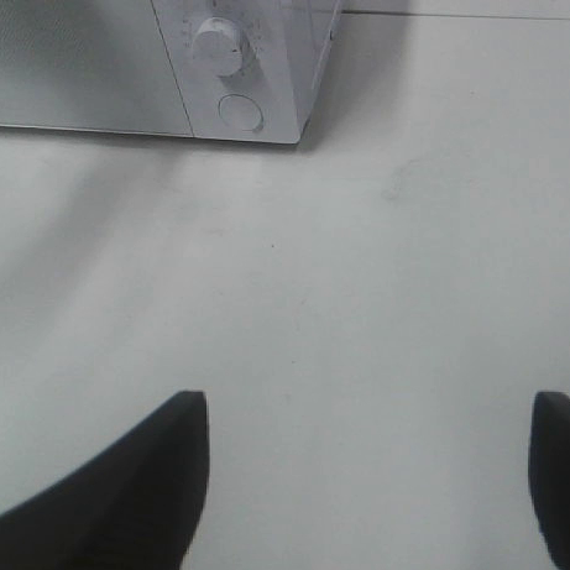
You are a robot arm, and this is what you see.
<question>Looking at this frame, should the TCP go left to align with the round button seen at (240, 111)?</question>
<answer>yes</answer>
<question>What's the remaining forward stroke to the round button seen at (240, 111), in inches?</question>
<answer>approximately 16 inches</answer>
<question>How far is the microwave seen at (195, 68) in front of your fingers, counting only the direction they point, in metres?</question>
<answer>approximately 0.40 metres</answer>
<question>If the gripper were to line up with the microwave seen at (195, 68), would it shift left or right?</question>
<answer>left</answer>
